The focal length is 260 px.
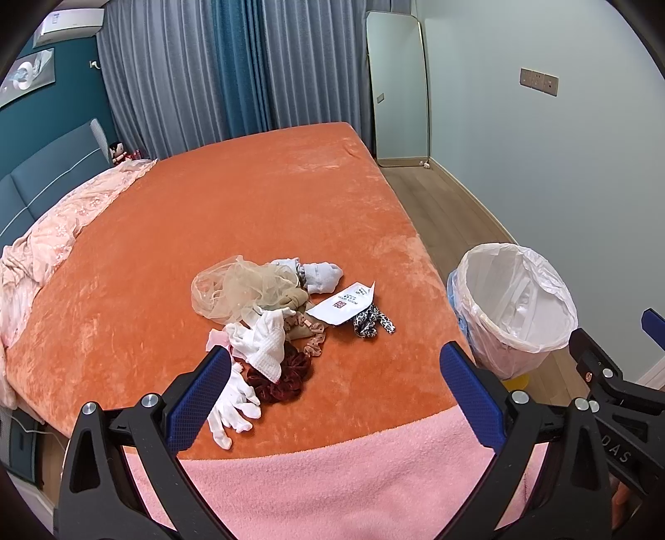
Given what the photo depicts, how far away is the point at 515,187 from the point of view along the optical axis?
1045 millimetres

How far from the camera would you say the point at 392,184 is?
1786 millimetres

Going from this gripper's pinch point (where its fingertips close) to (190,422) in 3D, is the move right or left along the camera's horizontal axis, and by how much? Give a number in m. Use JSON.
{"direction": "left", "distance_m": 0.051}

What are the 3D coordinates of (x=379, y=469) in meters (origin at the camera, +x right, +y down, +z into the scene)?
(0.051, 0.218, 0.215)

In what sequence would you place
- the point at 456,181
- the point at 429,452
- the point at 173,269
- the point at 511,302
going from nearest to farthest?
the point at 429,452 → the point at 511,302 → the point at 173,269 → the point at 456,181

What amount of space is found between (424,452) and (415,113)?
7.586ft

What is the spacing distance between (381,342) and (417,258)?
0.677 ft

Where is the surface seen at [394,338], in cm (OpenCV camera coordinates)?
(8.8, 9.8, 35.4)

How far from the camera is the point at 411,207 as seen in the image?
5.014 feet

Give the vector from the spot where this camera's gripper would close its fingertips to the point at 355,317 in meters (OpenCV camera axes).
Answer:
(0.032, 0.031, 0.225)

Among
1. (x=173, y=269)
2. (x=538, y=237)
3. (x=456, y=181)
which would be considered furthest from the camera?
(x=456, y=181)

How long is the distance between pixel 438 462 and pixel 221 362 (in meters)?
0.269

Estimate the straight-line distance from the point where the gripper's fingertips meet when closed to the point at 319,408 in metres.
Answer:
0.209

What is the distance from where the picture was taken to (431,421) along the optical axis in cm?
24.6

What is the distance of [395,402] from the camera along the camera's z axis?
284 millimetres

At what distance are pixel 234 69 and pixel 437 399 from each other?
2281 mm

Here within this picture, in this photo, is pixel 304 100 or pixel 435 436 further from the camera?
pixel 304 100

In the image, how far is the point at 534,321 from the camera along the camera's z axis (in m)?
0.414

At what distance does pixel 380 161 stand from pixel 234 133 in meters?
1.269

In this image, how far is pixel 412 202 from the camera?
158.2 centimetres

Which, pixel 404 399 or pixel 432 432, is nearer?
pixel 432 432

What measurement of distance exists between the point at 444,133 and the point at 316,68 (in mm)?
1118

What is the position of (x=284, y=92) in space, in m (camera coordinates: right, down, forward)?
(-0.377, -1.399, 1.635)

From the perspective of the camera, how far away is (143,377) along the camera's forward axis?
0.317 meters

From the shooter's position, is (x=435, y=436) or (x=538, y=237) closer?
(x=435, y=436)

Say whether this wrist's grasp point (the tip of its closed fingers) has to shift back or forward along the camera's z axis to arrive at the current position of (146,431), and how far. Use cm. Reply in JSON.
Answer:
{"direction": "back", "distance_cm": 8.1}

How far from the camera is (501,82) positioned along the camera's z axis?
85.2 cm
